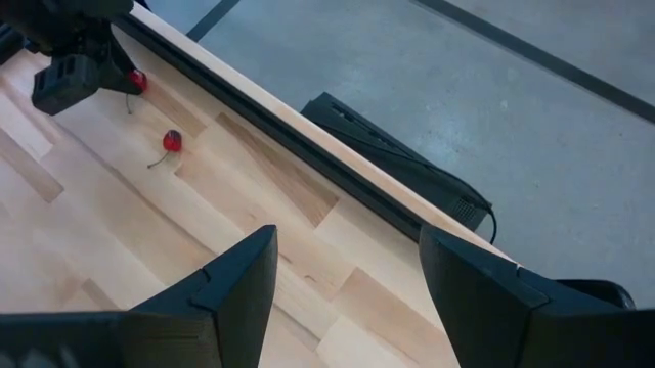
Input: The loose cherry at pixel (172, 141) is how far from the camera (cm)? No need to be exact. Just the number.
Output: 36
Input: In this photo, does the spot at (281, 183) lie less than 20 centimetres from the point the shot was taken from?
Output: No
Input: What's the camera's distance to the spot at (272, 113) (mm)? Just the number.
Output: 366
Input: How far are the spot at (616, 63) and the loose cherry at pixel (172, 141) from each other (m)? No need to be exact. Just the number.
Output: 1.74
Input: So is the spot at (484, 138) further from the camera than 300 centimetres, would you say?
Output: No
